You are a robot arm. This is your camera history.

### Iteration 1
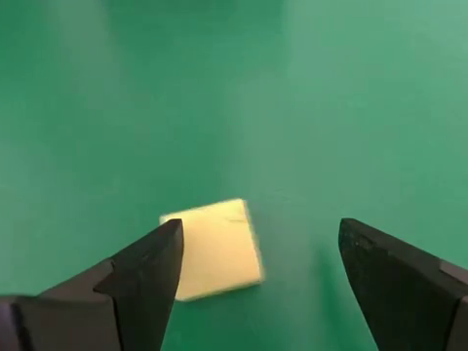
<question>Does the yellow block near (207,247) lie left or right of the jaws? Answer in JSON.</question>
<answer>{"value": "left"}</answer>

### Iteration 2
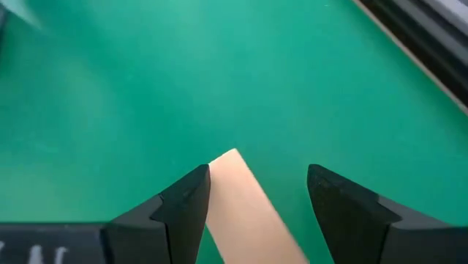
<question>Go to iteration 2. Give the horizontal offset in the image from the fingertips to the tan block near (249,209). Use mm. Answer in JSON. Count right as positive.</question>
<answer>{"right_mm": -3}</answer>
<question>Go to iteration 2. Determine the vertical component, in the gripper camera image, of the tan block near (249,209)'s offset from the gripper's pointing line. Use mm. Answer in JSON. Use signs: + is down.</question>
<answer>{"down_mm": 24}</answer>
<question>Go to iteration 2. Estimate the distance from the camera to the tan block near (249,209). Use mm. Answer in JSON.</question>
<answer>{"value_mm": 122}</answer>
